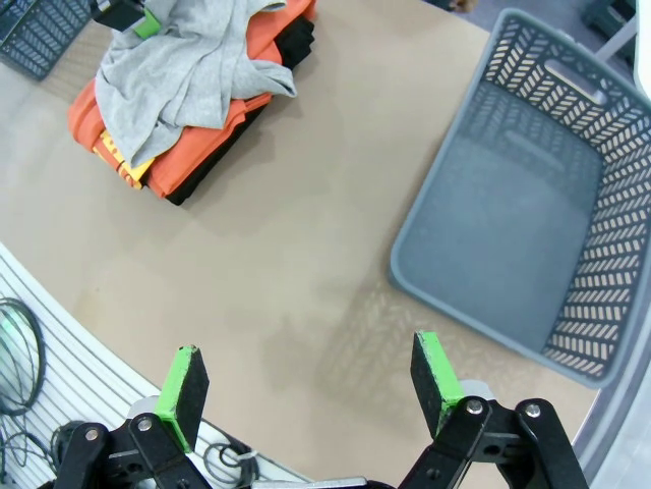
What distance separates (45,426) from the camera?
508 mm

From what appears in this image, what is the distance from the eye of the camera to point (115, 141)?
0.30 meters

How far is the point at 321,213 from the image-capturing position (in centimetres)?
38.5

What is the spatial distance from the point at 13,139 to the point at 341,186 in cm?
54.1

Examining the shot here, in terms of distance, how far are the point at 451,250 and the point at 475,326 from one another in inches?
4.73

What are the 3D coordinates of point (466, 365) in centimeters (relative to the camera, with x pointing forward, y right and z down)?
(35.7, 14.8, 11.7)

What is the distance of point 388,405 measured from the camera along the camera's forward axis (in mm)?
357

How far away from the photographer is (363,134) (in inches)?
15.54

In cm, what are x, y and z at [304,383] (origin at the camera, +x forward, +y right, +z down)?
(36.4, -2.1, 13.3)

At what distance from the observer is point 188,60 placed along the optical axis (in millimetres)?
291

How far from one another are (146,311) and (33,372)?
40.8 cm

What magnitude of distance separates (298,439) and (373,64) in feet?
1.43

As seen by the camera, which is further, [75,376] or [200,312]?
[75,376]

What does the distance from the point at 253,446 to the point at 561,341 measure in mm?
346

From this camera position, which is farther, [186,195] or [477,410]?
[186,195]

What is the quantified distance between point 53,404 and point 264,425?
0.48 meters

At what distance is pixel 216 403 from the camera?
36.5 cm

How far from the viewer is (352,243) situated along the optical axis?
380 mm

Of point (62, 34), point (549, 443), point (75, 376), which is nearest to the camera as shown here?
point (549, 443)

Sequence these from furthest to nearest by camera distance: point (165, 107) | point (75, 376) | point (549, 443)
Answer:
point (75, 376), point (165, 107), point (549, 443)

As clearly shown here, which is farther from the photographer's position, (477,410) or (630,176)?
(630,176)

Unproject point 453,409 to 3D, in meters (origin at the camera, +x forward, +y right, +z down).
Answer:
(0.094, 0.036, 0.044)

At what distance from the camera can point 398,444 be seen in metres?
0.35
